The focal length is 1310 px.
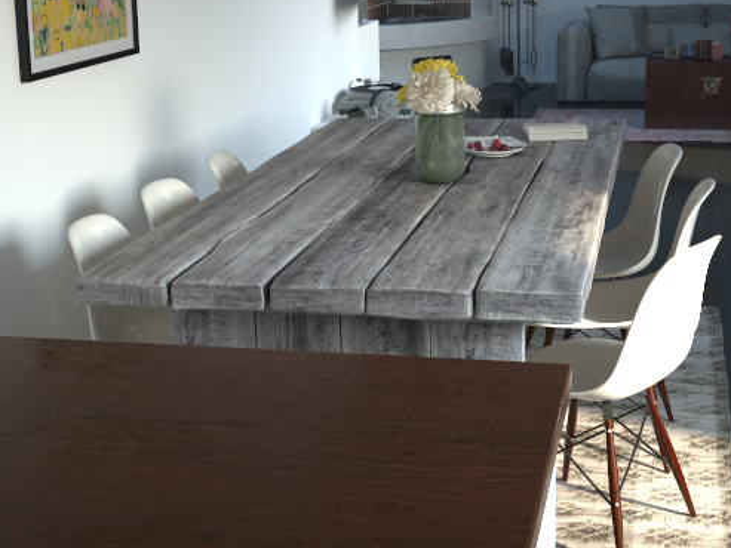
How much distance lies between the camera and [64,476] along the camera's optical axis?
1.59m

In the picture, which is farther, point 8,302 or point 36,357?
point 8,302

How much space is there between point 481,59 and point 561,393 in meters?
10.3

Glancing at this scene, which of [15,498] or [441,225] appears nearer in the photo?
[15,498]

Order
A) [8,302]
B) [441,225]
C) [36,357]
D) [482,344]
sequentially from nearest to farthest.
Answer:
[36,357] < [482,344] < [441,225] < [8,302]

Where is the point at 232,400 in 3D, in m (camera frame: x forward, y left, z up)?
(1.82, 0.18, -0.17)

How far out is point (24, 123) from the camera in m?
3.76

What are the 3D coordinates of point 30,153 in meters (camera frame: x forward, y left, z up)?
(3.80, 0.97, 0.35)

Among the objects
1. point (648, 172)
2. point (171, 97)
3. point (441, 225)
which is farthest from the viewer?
point (171, 97)

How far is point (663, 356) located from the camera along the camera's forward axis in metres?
3.14

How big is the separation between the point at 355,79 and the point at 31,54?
4.03 meters

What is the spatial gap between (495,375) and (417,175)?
85.0 inches

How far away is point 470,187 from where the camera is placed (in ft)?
12.5

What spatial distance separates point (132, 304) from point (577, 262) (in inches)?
39.6

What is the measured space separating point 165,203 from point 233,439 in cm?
232

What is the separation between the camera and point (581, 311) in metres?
2.76

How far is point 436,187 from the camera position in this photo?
384cm

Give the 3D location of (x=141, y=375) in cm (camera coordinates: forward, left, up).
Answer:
(193, 33, -15)

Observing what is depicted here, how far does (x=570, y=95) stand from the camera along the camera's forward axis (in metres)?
10.9

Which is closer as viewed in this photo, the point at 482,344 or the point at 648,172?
the point at 482,344

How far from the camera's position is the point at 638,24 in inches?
435

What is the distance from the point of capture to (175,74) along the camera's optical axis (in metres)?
4.88

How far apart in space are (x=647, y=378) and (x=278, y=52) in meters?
3.44
